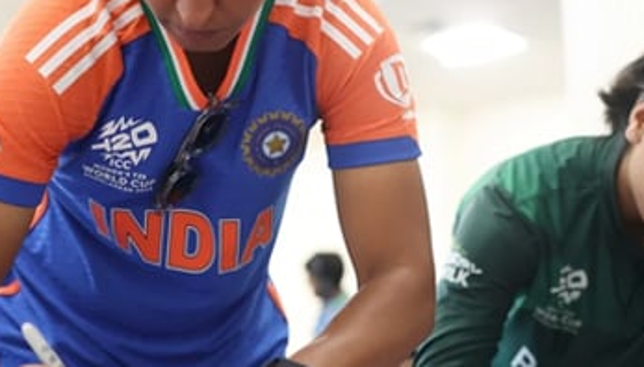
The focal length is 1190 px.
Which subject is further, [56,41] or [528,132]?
[528,132]

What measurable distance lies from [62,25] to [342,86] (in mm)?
267

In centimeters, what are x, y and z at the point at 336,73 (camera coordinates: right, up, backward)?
(1, 10, -112)

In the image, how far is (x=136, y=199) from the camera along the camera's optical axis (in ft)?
3.66

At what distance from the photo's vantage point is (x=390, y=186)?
3.59ft

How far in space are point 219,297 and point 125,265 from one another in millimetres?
100

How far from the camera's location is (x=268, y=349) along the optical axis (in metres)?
1.28

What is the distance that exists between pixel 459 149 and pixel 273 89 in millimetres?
7050

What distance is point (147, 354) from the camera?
3.89 feet

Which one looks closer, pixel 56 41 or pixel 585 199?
pixel 56 41

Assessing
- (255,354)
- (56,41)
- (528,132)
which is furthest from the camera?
(528,132)

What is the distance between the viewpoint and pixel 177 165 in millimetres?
1095

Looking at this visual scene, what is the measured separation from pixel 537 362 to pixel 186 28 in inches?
26.5

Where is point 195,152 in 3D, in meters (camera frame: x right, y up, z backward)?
(-0.12, 0.03, -1.10)

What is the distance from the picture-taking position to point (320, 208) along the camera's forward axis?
26.3ft

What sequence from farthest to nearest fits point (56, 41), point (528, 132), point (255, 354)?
point (528, 132) → point (255, 354) → point (56, 41)

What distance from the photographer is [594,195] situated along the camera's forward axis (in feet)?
4.63

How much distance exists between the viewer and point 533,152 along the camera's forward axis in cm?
146

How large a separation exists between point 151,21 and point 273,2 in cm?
12

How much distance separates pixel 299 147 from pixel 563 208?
1.29 ft

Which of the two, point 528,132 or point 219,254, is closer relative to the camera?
point 219,254

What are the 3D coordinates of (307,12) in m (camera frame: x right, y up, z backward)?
(-0.01, 0.16, -1.12)

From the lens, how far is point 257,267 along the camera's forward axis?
122cm
